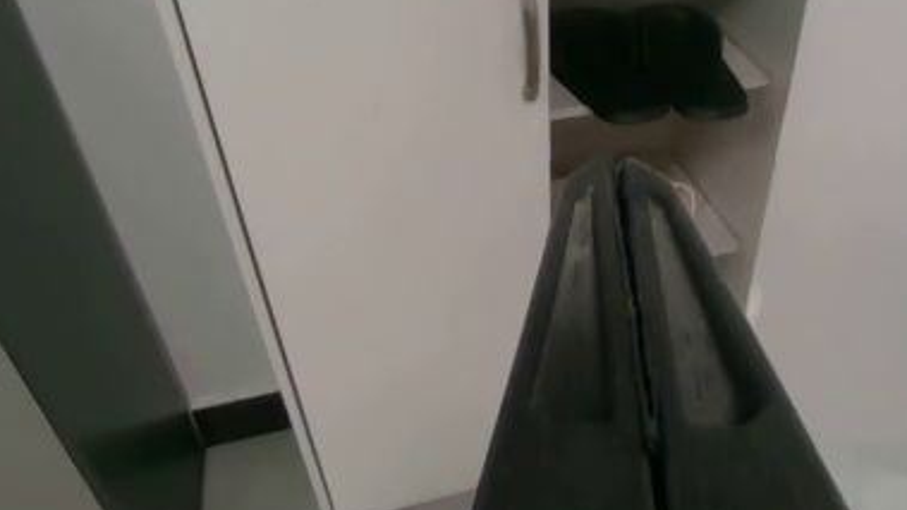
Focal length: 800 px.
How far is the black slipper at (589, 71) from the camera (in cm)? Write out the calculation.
Actual size ≈ 7.3 cm
Edge pixels: (563, 83), (636, 51)
Apparent size = sqrt((636 - 563)^2 + (83 - 51)^2) = 80 px
Depth = focal length * actual size / apparent size = 800 * 7.3 / 80 = 73.0 cm
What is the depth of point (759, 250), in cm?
77.6
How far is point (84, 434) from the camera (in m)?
0.695
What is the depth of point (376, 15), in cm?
52.0
